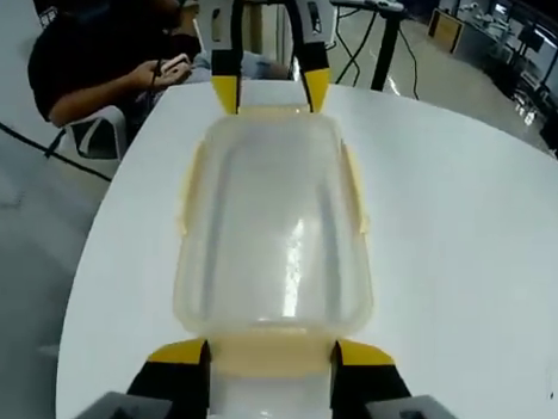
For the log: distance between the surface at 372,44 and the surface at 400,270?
2.994 metres.

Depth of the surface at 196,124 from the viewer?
0.304 metres.

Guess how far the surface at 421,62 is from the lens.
2.181 metres.

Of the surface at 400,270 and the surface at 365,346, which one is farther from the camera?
The surface at 400,270.

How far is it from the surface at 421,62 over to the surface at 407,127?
2.837 metres.

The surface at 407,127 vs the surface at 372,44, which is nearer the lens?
The surface at 407,127.

